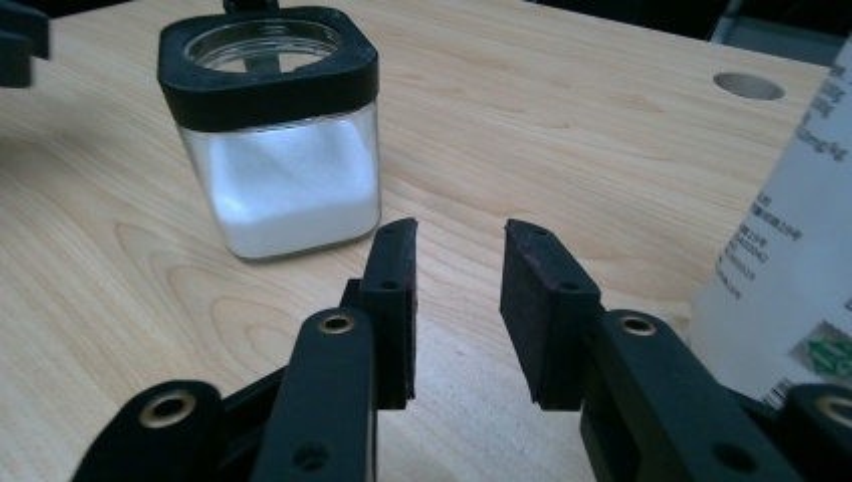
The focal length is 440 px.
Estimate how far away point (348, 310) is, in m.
0.07
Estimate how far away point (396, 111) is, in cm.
29.3
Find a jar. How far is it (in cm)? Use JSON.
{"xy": [306, 201], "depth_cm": 17.7}
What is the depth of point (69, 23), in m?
0.40
